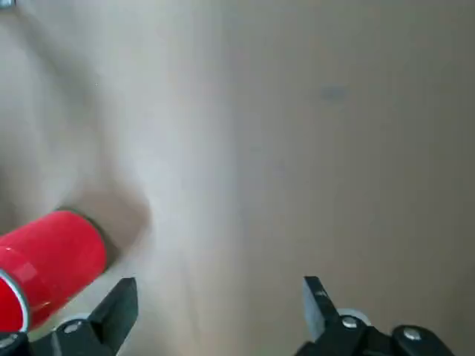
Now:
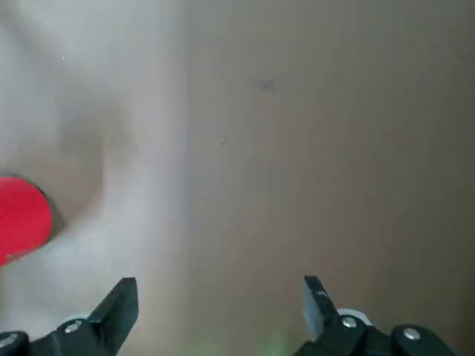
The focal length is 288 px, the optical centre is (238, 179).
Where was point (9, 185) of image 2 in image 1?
[63, 220]
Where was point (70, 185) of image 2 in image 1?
[119, 213]
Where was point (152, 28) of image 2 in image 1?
[186, 35]
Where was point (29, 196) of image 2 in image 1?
[82, 230]
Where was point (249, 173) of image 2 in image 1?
[310, 199]
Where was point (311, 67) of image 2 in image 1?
[391, 61]
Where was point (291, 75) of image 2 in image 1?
[362, 75]
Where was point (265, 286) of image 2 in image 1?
hidden
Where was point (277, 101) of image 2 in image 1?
[345, 111]
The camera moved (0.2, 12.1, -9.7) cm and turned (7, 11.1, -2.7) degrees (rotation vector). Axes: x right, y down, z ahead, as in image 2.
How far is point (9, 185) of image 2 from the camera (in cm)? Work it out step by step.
In image 1: (63, 220)
Lens distortion: small
Corrected for the turn = (63, 220) rotated by (-7, -11.1, 2.7) degrees = (-34, 255)
Shift in y = 255 − 185 = 70 px
Pixels from centre = 255 − 179 = 76 px
Depth = (focal length × move down − pixels from centre × move ahead) / shift = (288 × 12.1 − 76 × (-9.7)) / 70 = (3484.8 − (-737.2)) / 70 = 4222 / 70 = 60.3 cm
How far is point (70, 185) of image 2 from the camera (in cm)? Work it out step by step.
In image 1: (119, 213)
Lens distortion: small
Corrected for the turn = (119, 213) rotated by (-7, -11.1, 2.7) degrees = (41, 247)
Shift in y = 247 − 185 = 62 px
Pixels from centre = 247 − 179 = 68 px
Depth = (focal length × move down − pixels from centre × move ahead) / shift = (288 × 12.1 − 68 × (-9.7)) / 62 = (3484.8 − (-659.6)) / 62 = 4144.4 / 62 = 66.8 cm
